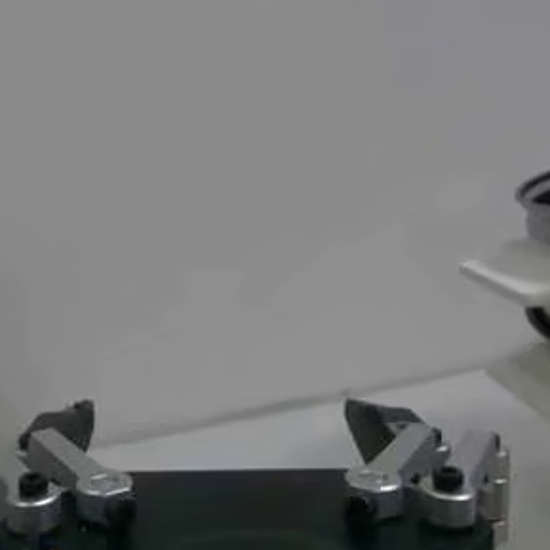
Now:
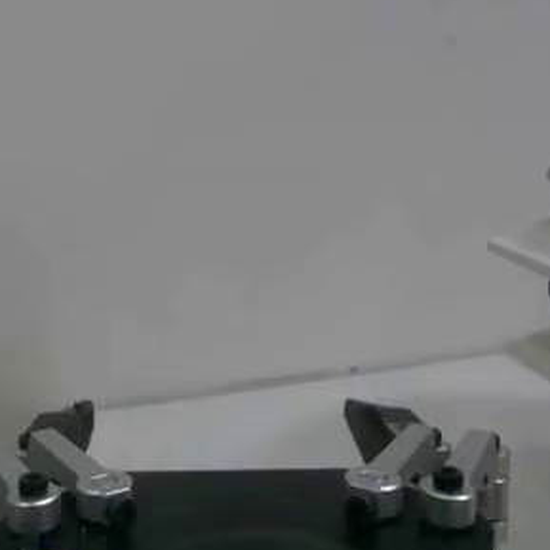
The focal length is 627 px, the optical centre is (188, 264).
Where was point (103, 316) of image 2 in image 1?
[92, 353]
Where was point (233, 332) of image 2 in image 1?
[222, 361]
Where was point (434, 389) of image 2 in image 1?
[427, 408]
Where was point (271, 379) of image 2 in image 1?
[264, 407]
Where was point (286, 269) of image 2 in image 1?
[272, 295]
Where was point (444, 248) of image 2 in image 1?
[428, 265]
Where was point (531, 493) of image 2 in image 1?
[526, 514]
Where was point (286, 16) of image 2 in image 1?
[255, 46]
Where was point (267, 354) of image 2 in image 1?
[258, 382]
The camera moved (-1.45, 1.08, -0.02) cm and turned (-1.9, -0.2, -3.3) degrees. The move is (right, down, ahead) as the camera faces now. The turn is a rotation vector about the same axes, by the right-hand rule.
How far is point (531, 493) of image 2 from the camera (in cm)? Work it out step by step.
Match in image 1: (526, 514)
Lens distortion: small
Without the rotation = (526, 514) rotated by (1.9, 0.2, 3.3) degrees = (510, 509)
Shift in x = 510 - 531 = -21 px
Pixels from centre = 510 - 188 = 322 px
Depth = (focal length * move right - pixels from centre * move ahead) / shift = (627 * (-1.45) - 322 * (-0.02)) / (-21) = (-909.15 - (-6.44)) / (-21) = -902.71 / (-21) = 43.0 cm
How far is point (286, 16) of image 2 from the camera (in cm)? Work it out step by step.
Match in image 1: (255, 46)
Lens distortion: small
Without the rotation = (255, 46) rotated by (1.9, 0.2, 3.3) degrees = (271, 27)
Shift in x = 271 - 286 = -15 px
Pixels from centre = 271 - 188 = 83 px
Depth = (focal length * move right - pixels from centre * move ahead) / shift = (627 * (-1.45) - 83 * (-0.02)) / (-15) = (-909.15 - (-1.66)) / (-15) = -907.49 / (-15) = 60.5 cm
